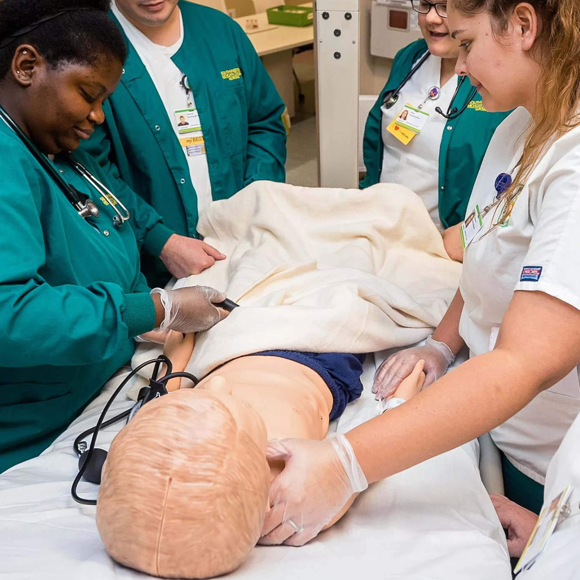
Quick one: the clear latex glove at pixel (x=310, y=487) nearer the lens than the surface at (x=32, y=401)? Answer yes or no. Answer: Yes.
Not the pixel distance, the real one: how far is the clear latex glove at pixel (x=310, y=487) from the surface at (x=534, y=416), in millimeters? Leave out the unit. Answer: 371
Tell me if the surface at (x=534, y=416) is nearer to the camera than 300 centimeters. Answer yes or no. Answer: Yes.
